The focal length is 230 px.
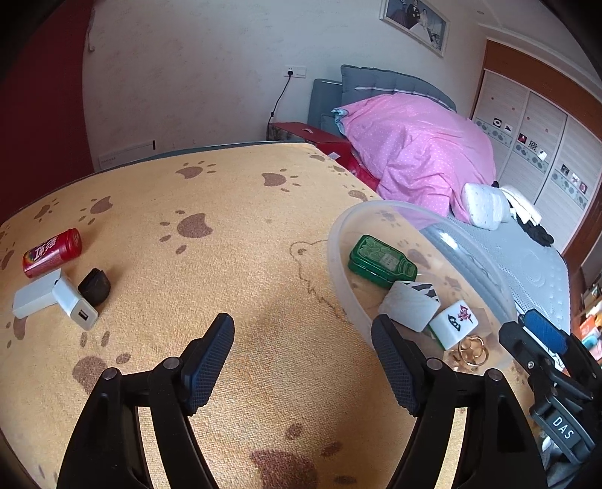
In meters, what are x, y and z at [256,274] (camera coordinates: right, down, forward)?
(-0.039, 0.016, 0.197)

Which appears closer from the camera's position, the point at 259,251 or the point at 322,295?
the point at 322,295

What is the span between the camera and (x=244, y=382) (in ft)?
0.433

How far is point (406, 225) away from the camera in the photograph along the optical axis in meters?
0.293

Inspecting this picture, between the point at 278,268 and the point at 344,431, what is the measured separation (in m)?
0.144

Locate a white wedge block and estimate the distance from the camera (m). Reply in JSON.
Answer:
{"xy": [408, 306], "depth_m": 0.155}

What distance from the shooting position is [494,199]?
0.971 m

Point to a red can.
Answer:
(52, 253)

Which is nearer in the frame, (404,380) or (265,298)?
(404,380)

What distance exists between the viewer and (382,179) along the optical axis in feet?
3.647

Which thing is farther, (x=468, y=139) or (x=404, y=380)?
(x=468, y=139)

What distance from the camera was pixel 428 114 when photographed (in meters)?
1.068

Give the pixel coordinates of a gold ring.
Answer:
(471, 350)

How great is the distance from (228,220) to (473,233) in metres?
1.210

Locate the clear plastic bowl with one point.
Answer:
(340, 285)

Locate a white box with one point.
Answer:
(35,293)

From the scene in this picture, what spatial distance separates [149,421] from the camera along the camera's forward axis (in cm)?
9.5

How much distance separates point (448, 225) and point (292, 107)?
1.549 metres

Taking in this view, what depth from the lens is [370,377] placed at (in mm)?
146

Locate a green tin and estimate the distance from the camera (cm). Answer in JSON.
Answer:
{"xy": [380, 259], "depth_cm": 20.5}

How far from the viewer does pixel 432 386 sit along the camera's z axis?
0.061 meters

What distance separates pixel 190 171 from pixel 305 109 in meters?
1.497

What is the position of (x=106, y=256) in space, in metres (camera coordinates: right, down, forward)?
(-0.199, 0.001, 0.176)
